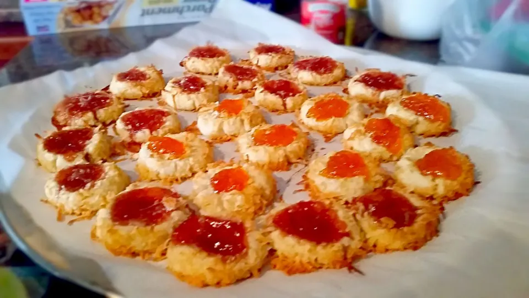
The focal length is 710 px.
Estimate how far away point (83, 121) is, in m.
0.467
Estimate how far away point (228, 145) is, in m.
0.458
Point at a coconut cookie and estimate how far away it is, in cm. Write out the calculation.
Position in the image: (215, 251)
Edges: (167, 253), (267, 250)
Apparent size = sqrt((267 - 167)**2 + (253 - 250)**2) = 100 px
Real size ~ 4.9 cm
Depth = focal length * real size / apparent size = 710 * 4.9 / 100 = 34.8 cm
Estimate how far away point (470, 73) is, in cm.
49.8
